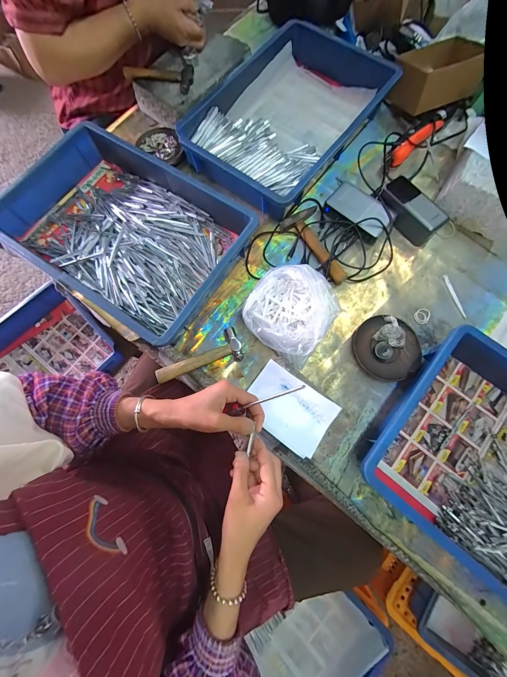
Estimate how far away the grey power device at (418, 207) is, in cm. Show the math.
Edge pixels: (384, 187), (434, 233)
Actual size parallel to the image plane ≈ 13.7 cm
Size in the image = √((434 − 384)² + (233 − 187)²) = 68 px
Focal length ≈ 260 px
Depth = focal length × actual size ÷ size in the image = 260 × 13.7 ÷ 68 = 52.4 cm
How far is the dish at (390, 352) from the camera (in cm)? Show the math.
Edge pixels: (351, 348), (421, 348)
Actual size parallel to the image plane ≈ 12.7 cm
Size in the image = 421 − 351 = 70 px
Depth = focal length × actual size ÷ size in the image = 260 × 12.7 ÷ 70 = 47.2 cm
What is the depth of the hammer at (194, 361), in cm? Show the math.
Edge pixels: (158, 382), (236, 335)
Actual size parallel to the image plane ≈ 16.4 cm
Size in the image = √((236 − 158)² + (382 − 335)²) = 91 px
Depth = focal length × actual size ÷ size in the image = 260 × 16.4 ÷ 91 = 46.9 cm
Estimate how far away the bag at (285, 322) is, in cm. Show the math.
Edge pixels: (318, 271), (265, 345)
Actual size parallel to the image plane ≈ 15.4 cm
Size in the image = √((318 − 265)² + (345 − 271)²) = 91 px
Depth = focal length × actual size ÷ size in the image = 260 × 15.4 ÷ 91 = 44.0 cm
